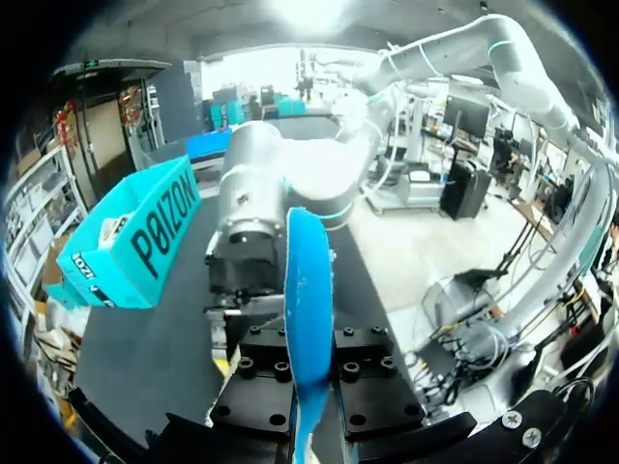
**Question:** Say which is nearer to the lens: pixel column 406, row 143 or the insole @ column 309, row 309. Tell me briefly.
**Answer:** The nearer one is the insole @ column 309, row 309.

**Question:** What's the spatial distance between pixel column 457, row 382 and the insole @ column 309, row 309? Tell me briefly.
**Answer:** Around 1.106m.

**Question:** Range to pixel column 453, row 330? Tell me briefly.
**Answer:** I'd estimate 0.709m.

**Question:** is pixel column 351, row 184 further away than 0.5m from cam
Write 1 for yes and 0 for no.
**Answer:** 0

